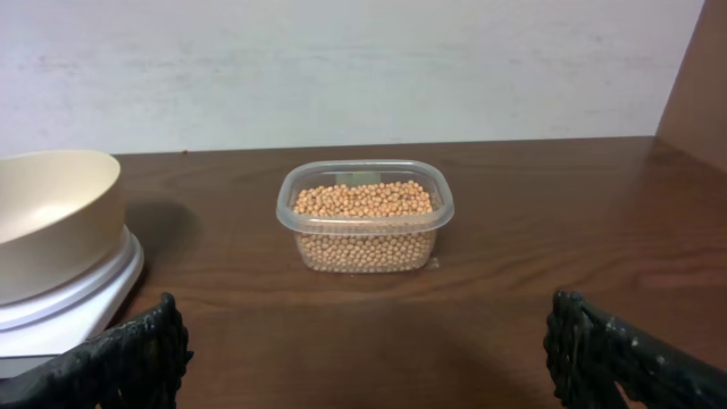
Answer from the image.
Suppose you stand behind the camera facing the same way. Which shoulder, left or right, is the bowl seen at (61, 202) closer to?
Left

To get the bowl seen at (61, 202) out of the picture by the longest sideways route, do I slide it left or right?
Right

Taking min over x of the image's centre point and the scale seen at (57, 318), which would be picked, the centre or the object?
The object

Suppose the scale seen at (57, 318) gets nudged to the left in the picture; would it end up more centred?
No

